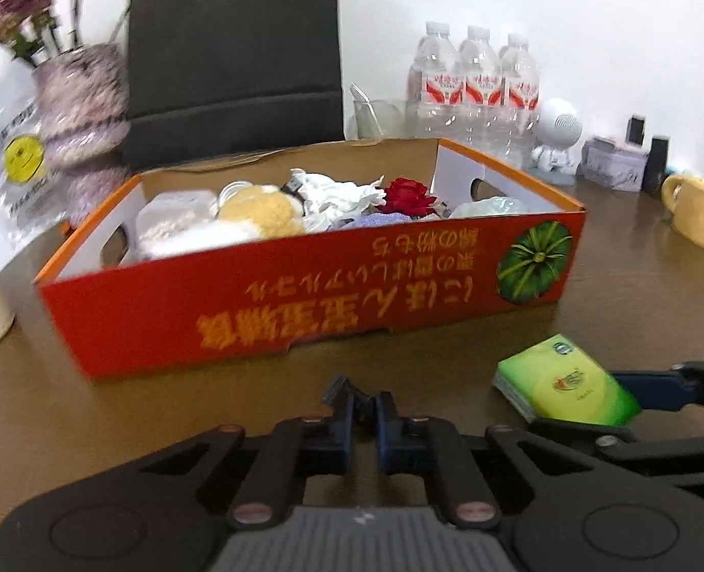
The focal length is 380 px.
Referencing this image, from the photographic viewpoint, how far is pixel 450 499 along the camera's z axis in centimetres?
6.0

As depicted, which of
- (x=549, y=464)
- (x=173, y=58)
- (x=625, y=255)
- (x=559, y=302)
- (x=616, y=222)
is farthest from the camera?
(x=616, y=222)

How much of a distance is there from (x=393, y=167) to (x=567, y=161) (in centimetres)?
33.7

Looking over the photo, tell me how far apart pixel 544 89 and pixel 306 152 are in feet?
1.409

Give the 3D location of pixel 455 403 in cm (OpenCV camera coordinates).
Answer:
(5.0, 5.6, 17.4)

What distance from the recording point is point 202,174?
0.349m

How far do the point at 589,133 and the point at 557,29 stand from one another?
0.653 feet

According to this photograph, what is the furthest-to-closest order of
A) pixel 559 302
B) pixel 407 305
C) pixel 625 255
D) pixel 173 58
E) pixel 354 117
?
pixel 354 117 > pixel 173 58 > pixel 625 255 > pixel 559 302 > pixel 407 305

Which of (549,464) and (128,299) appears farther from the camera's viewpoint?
(128,299)

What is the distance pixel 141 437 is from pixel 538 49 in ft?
2.221

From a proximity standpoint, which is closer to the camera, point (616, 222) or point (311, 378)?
point (311, 378)

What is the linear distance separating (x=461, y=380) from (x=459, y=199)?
0.229 metres

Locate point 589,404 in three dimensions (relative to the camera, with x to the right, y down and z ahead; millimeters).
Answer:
(107, 52, 142)

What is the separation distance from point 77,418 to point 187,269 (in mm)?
112

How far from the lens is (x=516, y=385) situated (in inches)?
6.36

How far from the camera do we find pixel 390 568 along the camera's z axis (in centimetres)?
4.4

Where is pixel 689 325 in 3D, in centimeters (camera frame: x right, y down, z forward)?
(26.5, 2.6, 21.1)

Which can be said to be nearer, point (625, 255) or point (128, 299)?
point (128, 299)

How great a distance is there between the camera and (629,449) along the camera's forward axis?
0.080m

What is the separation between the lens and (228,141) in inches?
15.74

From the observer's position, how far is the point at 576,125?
47.1 cm

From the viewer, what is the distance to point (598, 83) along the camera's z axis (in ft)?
1.635

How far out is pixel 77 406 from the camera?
0.561ft
